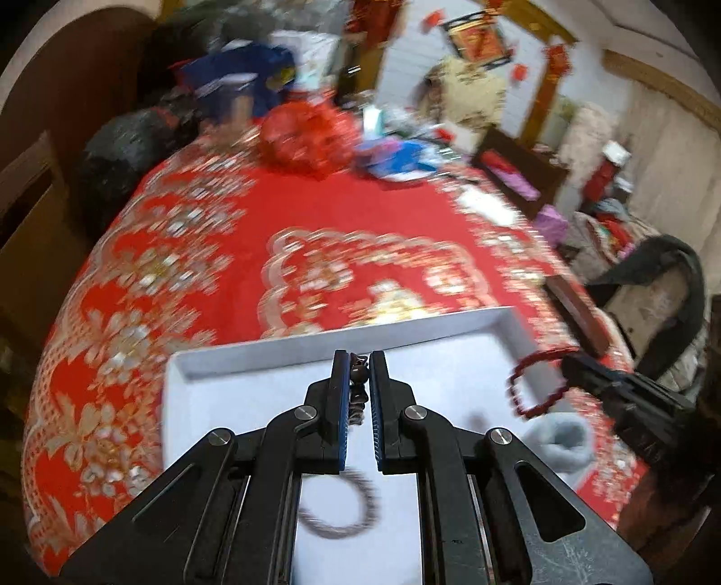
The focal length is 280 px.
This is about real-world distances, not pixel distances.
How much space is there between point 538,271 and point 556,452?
0.357 metres

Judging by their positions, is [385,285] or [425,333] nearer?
[425,333]

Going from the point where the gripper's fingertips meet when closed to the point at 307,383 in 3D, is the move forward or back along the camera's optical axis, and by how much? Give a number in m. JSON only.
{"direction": "forward", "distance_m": 0.083}

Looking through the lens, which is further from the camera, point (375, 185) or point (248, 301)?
point (375, 185)

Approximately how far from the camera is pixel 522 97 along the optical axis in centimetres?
209.5

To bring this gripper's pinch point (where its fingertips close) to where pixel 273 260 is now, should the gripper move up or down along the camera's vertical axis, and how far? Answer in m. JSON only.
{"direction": "up", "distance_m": 0.075}

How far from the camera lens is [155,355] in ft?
0.643

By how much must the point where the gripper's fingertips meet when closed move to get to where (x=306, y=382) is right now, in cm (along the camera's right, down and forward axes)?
(-4.0, 3.6, 8.4)

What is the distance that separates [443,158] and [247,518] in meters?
0.904

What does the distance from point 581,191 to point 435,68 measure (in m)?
2.243

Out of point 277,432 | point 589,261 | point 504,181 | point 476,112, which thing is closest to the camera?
point 277,432

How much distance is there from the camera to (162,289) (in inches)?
9.64

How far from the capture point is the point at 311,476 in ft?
0.531

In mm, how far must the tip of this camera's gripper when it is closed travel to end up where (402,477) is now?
115

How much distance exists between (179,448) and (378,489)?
14.3 centimetres

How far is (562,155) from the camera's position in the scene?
2.379m

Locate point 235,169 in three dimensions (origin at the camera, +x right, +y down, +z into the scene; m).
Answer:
(-0.230, -0.238, 0.453)

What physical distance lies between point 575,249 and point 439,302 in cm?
160.0

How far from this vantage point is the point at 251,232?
33.3 centimetres

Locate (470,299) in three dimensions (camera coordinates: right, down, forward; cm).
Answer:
(14.3, 0.6, 32.8)

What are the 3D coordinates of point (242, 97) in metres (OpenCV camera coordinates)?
(-0.245, -0.425, 0.450)

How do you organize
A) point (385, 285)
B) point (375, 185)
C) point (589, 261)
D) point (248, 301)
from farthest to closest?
point (589, 261) → point (375, 185) → point (385, 285) → point (248, 301)

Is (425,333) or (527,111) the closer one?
(425,333)

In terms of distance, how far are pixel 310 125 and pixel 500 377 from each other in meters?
0.509

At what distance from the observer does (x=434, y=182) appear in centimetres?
58.5

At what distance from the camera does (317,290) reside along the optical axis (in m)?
0.289

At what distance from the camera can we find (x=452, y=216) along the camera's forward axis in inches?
18.87
